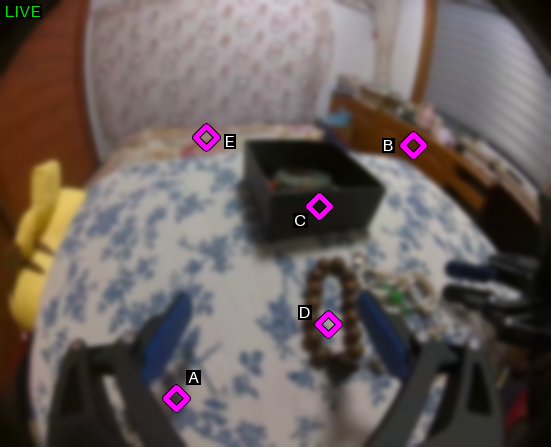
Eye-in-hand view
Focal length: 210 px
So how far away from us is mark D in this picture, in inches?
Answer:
5.9 inches
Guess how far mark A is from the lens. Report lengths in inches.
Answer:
3.8 inches
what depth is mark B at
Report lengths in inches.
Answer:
46.3 inches
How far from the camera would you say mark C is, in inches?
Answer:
7.4 inches
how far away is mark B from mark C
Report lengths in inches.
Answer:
58.8 inches
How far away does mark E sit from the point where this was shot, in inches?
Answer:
44.1 inches
